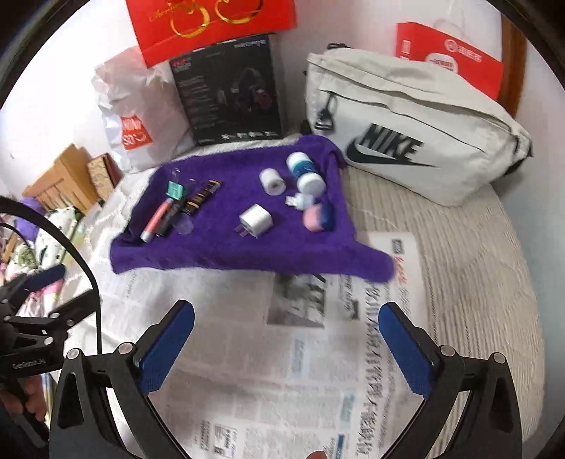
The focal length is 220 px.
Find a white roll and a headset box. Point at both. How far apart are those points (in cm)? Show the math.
White roll: pixel (273, 184), depth ~ 30.5 cm
Headset box: pixel (228, 83), depth ~ 32.7 cm
Gap across the image ~ 23.9 cm
Depth gap = 32.7 - 30.5 = 2.2 cm
Straight-line distance = sqrt(gap across the image**2 + depth gap**2) = sqrt(23.9**2 + 2.2**2) = 24.0 cm
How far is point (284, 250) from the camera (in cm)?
22.4
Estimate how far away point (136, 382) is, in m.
0.047
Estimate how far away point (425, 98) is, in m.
0.207
